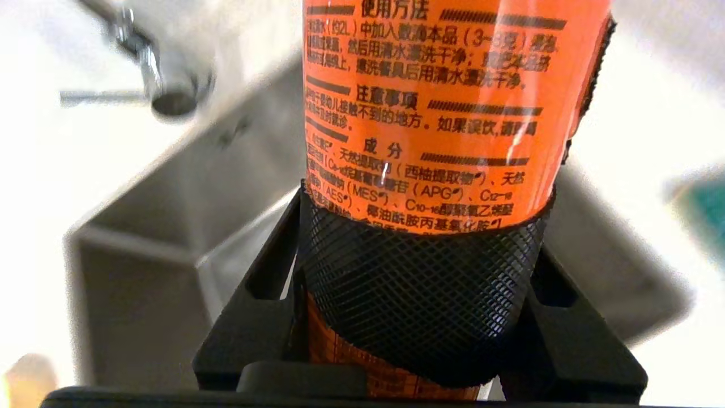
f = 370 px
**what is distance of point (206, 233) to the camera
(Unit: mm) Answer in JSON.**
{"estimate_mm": 586}

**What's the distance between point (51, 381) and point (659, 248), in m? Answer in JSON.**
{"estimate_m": 0.587}

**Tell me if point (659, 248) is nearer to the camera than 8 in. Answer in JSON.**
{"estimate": false}

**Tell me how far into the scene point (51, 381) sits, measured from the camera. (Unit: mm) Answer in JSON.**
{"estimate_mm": 388}

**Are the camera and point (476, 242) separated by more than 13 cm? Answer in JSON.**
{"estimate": false}

